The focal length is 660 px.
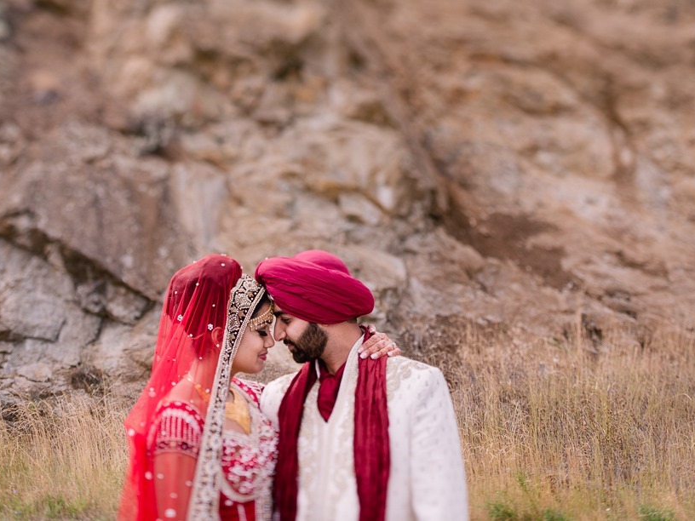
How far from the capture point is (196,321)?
2.75 m

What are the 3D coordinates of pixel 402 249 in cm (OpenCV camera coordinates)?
(60, -13, 728)

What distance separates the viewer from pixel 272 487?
2.91 meters

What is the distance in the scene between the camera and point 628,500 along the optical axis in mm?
4026

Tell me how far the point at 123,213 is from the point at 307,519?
15.7 ft

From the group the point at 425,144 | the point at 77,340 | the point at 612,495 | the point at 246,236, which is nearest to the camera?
the point at 612,495

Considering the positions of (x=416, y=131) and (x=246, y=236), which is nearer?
(x=246, y=236)

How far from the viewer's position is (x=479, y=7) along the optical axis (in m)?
9.36

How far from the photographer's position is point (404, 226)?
7461 millimetres

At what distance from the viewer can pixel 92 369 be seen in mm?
5527

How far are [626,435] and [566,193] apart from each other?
4216mm

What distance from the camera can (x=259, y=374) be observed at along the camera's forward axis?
17.4 ft

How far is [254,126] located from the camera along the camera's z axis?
809 centimetres

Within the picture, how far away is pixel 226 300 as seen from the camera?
9.24ft

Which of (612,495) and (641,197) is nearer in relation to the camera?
(612,495)

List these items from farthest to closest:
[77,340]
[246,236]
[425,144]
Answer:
1. [425,144]
2. [246,236]
3. [77,340]

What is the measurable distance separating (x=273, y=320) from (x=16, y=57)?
23.0ft

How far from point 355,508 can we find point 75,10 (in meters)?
8.54

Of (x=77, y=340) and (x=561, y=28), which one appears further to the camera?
(x=561, y=28)

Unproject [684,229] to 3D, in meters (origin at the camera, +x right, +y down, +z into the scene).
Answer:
(4.03, -0.37, 7.95)

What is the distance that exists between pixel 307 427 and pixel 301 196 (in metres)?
4.76

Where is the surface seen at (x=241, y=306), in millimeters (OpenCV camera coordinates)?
(-460, 201, 2872)

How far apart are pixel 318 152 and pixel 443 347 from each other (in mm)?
2970
